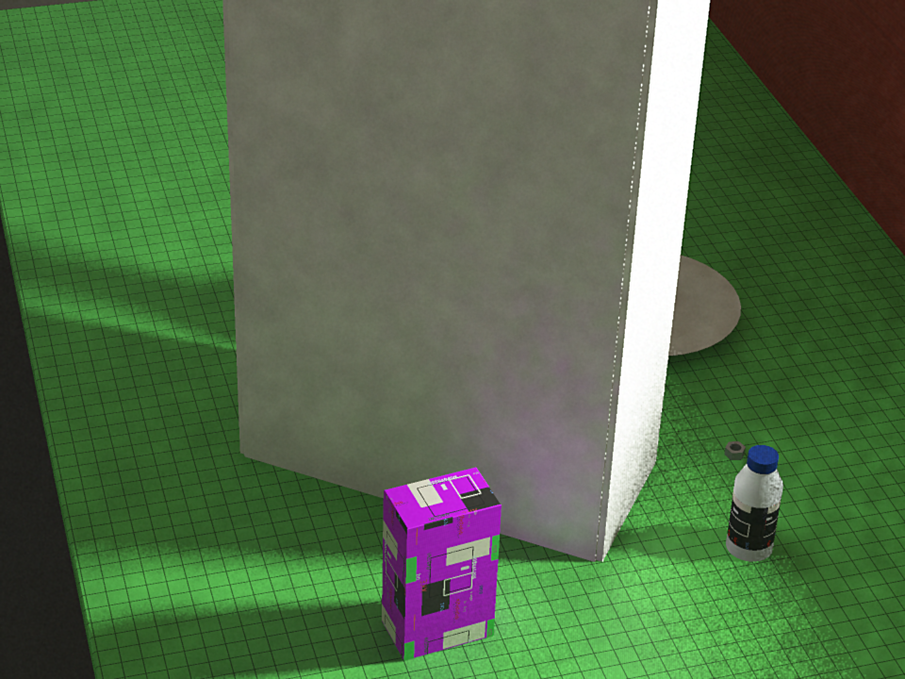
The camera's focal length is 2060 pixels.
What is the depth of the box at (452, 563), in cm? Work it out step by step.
Physical span ≈ 10.7 cm
Edges: (383, 563), (497, 564)
Span in the image = √((497 - 383)² + (564 - 563)²) = 114 px
Distance = focal length × physical span / span in the image = 2060 × 10.7 / 114 = 193.4 cm
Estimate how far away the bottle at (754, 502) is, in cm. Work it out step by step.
Physical span ≈ 4.5 cm
Edges: (733, 499), (778, 506)
Span in the image = √((778 - 733)² + (506 - 499)²) = 46 px
Distance = focal length × physical span / span in the image = 2060 × 4.5 / 46 = 201.5 cm
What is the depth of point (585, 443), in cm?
198.6
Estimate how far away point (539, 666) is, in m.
1.946
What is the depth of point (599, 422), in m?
1.964
